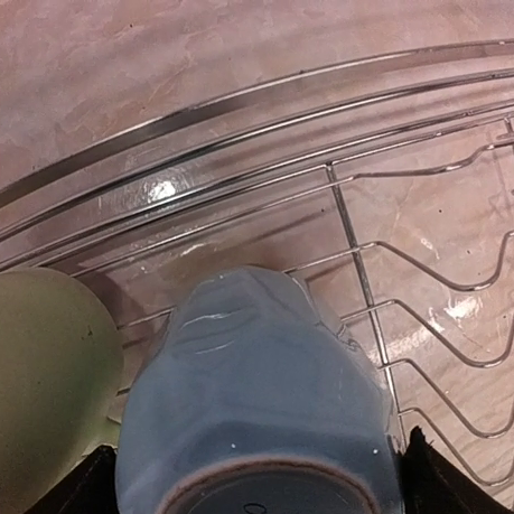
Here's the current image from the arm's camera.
For the TCP to aim directly at the light blue mug at x=258, y=413, the required in-plane correction is 1 mm left and 30 mm up.
The z-distance from the camera to the light blue mug at x=258, y=413 is 73 mm.
